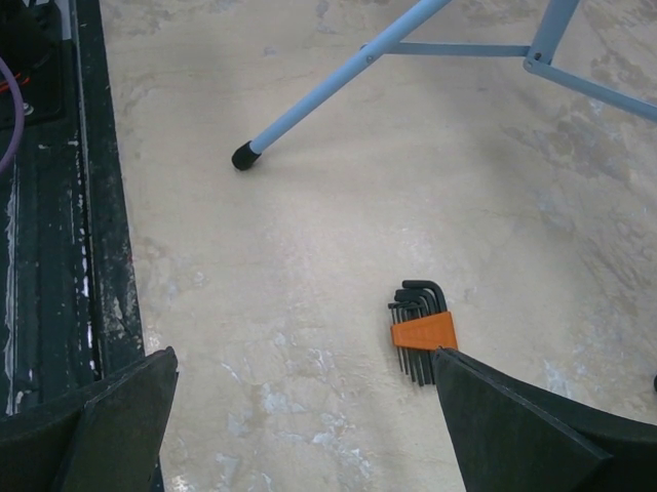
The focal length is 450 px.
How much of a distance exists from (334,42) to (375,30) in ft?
0.164

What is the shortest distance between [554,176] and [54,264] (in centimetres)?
44.9

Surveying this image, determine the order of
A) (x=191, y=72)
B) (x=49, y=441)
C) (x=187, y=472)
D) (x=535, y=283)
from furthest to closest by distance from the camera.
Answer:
(x=191, y=72)
(x=535, y=283)
(x=187, y=472)
(x=49, y=441)

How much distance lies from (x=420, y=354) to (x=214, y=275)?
0.584 feet

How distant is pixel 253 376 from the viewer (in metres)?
0.332

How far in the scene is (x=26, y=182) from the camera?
1.371ft

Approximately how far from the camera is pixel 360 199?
1.322ft

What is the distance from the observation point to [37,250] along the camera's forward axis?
1.256 ft

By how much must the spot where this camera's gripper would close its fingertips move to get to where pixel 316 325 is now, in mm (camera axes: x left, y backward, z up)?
(2, -204, -25)

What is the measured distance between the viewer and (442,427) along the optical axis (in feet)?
1.020

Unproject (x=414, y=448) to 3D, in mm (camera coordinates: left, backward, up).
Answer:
(-59, -305, -139)

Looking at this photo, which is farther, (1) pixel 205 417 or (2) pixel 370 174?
(2) pixel 370 174

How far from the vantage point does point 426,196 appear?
402 mm

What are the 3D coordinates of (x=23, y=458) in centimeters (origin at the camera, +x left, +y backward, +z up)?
(4.6, -6.4, -3.2)

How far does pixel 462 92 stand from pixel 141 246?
34.7 centimetres

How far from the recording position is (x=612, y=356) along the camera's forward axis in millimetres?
330

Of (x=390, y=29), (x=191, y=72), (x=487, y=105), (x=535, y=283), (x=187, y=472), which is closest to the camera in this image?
(x=187, y=472)

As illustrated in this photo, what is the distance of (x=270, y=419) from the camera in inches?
12.49

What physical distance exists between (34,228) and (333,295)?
28.0 centimetres

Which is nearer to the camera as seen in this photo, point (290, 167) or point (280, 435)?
point (280, 435)

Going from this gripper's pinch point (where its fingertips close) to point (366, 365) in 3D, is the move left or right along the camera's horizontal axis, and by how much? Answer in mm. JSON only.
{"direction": "right", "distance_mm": 36}

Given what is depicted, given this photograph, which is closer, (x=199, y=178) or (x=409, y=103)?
(x=199, y=178)

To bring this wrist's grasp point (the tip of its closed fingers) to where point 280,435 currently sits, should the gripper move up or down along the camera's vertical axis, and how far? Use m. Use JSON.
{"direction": "down", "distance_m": 0.096}

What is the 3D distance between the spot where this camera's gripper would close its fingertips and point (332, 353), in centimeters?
19.8

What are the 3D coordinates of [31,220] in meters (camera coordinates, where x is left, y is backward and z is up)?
(0.274, -0.398, 0.023)

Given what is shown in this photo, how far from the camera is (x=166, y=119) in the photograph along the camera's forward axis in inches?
18.02

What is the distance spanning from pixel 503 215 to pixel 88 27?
0.528 metres
